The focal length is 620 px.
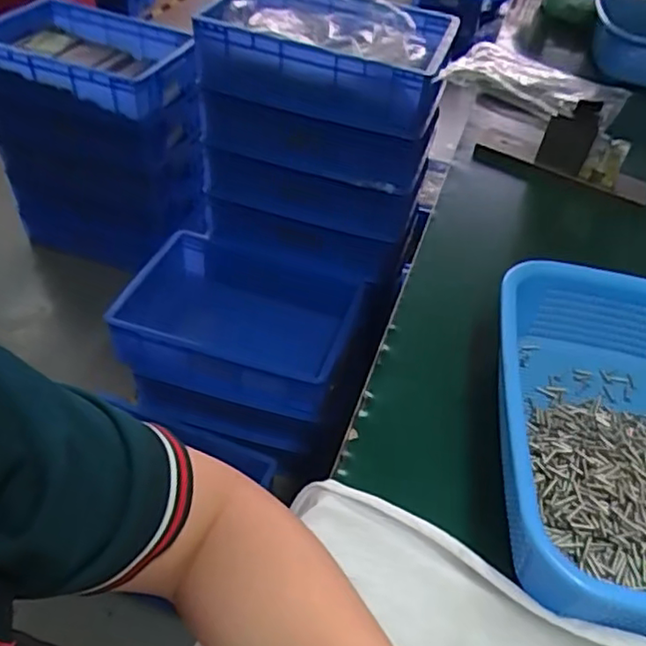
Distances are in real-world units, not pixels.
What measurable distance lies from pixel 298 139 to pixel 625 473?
90.0 cm

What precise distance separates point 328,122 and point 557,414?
79.4 centimetres

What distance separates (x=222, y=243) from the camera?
1.346 metres

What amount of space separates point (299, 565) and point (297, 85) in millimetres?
952

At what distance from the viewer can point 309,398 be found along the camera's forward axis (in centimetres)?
110.0

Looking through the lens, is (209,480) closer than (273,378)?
Yes

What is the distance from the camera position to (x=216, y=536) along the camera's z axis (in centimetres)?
31.5

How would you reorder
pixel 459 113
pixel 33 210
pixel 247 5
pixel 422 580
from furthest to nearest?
pixel 459 113 > pixel 33 210 > pixel 247 5 > pixel 422 580

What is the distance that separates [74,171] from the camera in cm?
156.1

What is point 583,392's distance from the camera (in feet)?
1.615

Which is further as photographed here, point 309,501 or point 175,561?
point 309,501

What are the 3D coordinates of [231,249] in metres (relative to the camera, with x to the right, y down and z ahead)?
(-0.188, -0.147, 1.338)

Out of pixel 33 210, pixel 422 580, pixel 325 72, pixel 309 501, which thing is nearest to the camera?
pixel 422 580

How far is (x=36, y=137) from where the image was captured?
60.11 inches

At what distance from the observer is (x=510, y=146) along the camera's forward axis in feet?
2.556

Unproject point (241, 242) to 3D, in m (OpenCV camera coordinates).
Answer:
(-0.165, -0.161, 1.331)

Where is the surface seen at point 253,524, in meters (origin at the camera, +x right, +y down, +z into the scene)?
(-0.036, 0.106, 0.321)

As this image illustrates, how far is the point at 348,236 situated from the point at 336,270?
3.25 inches

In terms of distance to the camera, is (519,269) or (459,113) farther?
(459,113)

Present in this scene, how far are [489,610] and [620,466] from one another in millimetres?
144

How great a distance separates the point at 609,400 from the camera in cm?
48.5

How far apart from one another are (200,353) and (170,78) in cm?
69.2

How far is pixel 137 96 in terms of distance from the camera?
4.682ft
